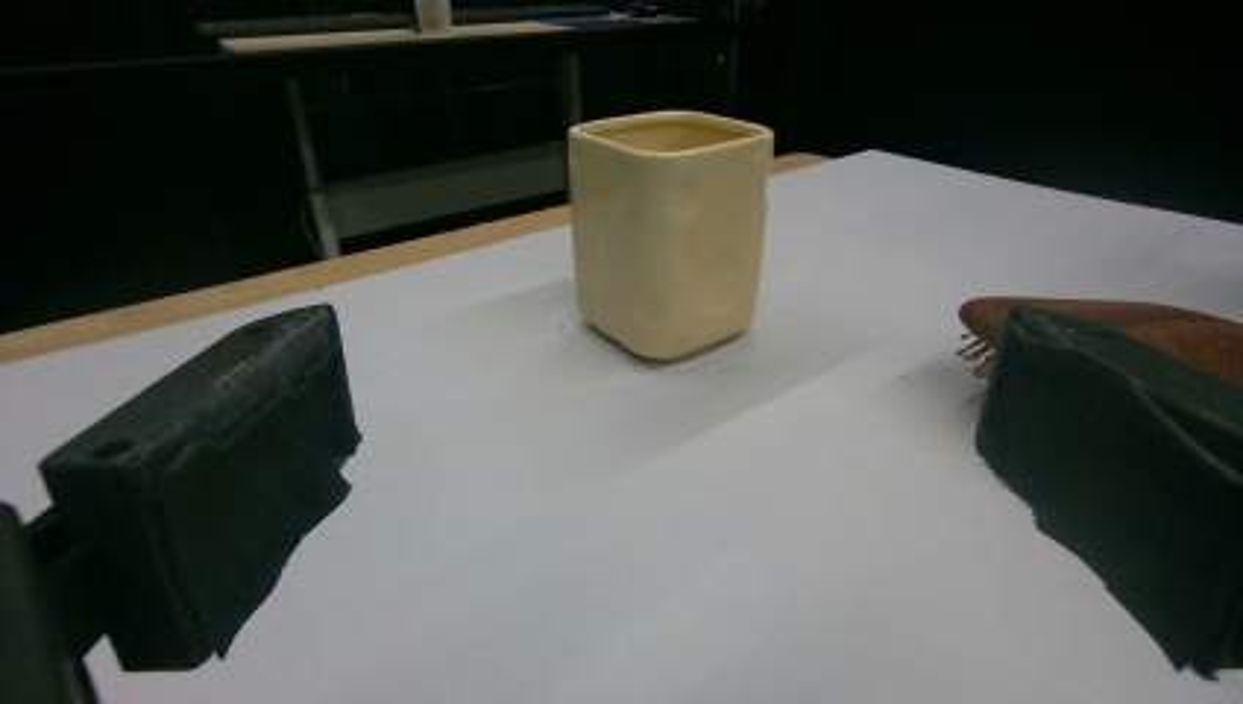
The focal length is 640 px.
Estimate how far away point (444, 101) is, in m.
1.914
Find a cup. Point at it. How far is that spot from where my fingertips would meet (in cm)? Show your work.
Where the fingertips would meet: at (649, 324), depth ≈ 10.8 cm
Cup: at (669, 230), depth ≈ 29.0 cm
Ahead = object depth - fingertip depth = 29.0 - 10.8 = 18.2 cm
Right of the fingertips ≈ 1.7 cm
Down from the fingertips ≈ -5.1 cm
Distance = sqrt(ahead^2 + right^2 + down^2) = sqrt(18.2^2 + 1.7^2 + (-5.1)^2) = 19.0 cm
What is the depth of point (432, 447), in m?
0.278
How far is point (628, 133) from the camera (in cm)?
34.5
